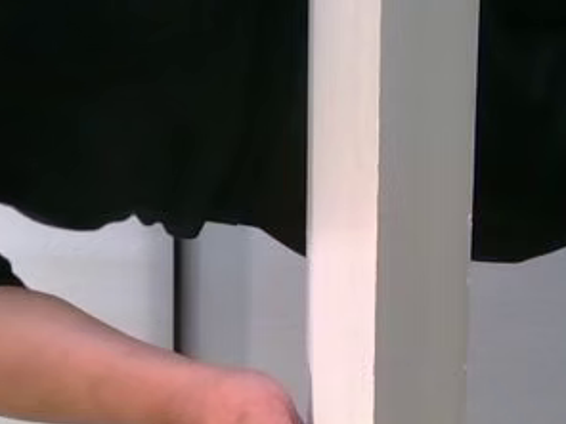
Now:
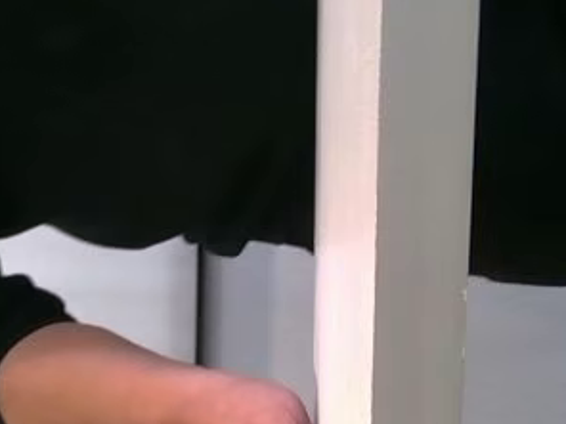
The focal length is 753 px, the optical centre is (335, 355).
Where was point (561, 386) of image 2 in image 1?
[534, 350]
